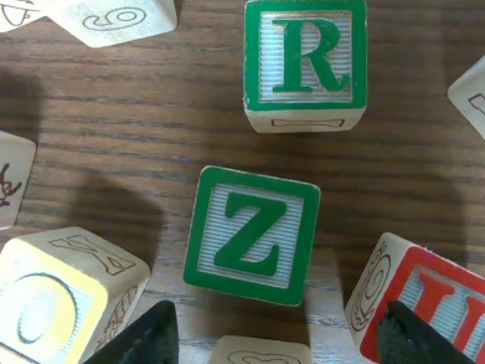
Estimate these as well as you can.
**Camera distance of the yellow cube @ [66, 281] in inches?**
About 3.8 inches.

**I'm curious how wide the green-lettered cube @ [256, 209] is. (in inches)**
About 1.2 inches.

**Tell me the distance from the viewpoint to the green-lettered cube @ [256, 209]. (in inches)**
About 3.8 inches.

